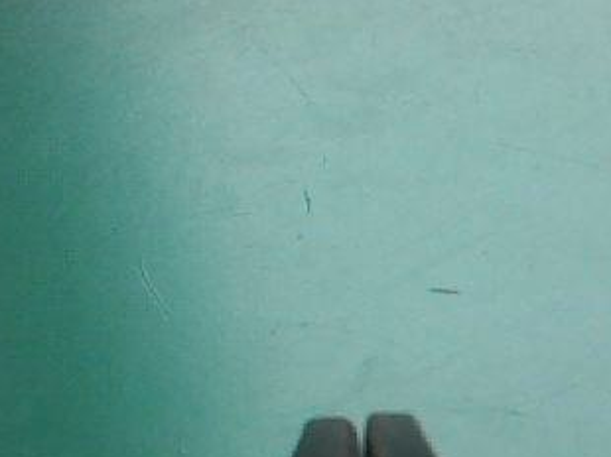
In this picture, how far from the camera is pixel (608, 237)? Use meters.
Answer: 0.298 meters.
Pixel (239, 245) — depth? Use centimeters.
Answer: 29.9 centimeters.
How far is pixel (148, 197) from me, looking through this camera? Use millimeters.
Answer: 307 millimeters.
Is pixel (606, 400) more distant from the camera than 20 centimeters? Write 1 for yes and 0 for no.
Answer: 1
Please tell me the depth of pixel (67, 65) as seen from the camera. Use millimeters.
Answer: 332 millimeters.
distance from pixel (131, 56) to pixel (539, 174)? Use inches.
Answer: 5.6 inches.
